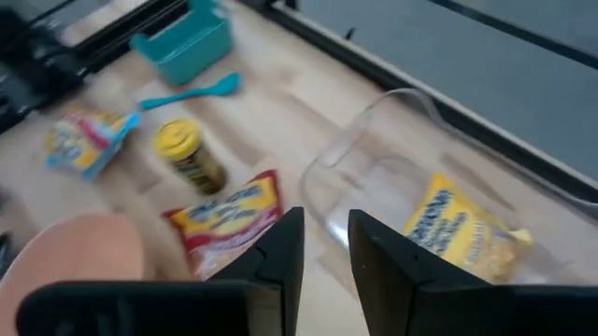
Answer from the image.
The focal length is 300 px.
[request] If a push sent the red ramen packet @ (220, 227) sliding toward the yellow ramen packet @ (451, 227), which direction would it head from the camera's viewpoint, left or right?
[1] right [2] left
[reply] 1
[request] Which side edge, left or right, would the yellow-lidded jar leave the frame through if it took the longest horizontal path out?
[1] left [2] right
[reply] 2
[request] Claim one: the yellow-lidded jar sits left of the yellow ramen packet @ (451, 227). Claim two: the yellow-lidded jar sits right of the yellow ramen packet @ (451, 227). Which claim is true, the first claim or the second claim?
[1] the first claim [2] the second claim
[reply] 1
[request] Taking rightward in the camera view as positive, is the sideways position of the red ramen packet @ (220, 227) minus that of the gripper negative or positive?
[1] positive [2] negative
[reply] 2
